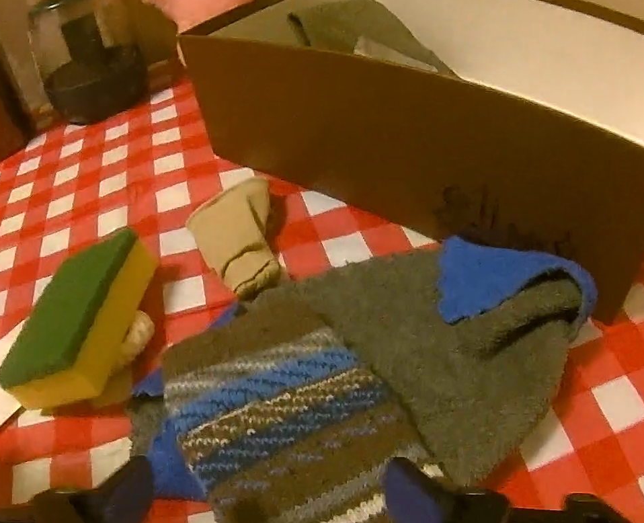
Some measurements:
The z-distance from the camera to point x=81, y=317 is 239 mm.
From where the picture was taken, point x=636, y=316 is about 259 mm away.
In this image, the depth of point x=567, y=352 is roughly 215 mm.
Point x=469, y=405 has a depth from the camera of 210 mm.
